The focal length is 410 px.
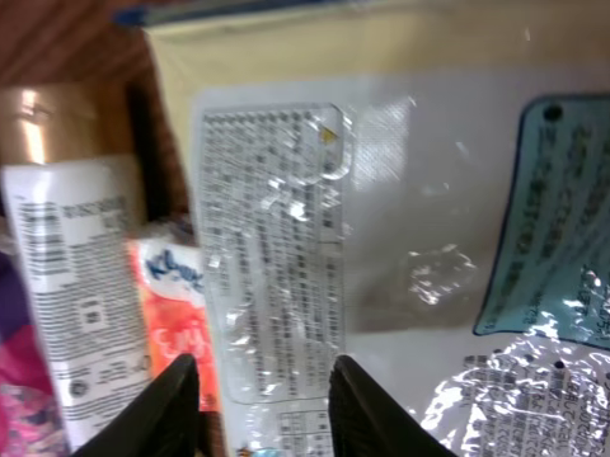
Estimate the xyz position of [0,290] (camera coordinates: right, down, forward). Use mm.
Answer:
(-124, 25, 155)

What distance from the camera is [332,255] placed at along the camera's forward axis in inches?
4.62

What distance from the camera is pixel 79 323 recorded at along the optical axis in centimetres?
15.3

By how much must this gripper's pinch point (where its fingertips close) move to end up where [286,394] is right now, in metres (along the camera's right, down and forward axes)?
(0.004, 0.021, 0.043)

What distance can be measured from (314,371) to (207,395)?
44 mm

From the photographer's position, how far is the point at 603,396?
0.376ft

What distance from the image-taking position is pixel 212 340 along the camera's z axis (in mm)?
133

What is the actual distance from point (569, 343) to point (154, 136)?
0.153 meters

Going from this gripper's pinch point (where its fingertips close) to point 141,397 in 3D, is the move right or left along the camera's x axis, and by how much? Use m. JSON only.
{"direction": "left", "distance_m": 0.018}

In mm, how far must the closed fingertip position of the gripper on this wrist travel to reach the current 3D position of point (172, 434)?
27

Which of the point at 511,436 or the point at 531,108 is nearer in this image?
the point at 531,108

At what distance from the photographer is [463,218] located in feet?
0.360

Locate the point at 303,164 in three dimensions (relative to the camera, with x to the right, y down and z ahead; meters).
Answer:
(-0.001, -0.017, 0.110)

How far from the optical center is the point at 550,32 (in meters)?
0.099

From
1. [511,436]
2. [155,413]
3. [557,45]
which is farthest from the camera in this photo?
[511,436]

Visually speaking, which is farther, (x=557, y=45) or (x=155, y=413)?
(x=557, y=45)

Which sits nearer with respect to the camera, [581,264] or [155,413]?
[155,413]

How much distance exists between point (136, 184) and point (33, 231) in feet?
0.136

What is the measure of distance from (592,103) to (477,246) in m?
0.041

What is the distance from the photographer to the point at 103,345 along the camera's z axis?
0.158m

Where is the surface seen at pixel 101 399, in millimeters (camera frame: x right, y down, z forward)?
(-85, 71, 162)

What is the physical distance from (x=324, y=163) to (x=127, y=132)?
88 mm

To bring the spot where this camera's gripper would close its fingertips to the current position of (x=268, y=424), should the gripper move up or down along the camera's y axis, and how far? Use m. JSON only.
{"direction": "down", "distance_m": 0.034}

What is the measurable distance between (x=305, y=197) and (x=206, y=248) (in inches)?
1.33

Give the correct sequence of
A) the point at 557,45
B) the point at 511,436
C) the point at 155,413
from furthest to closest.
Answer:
1. the point at 511,436
2. the point at 557,45
3. the point at 155,413

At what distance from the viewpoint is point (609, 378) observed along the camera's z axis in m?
0.113

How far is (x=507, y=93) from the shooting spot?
0.336ft
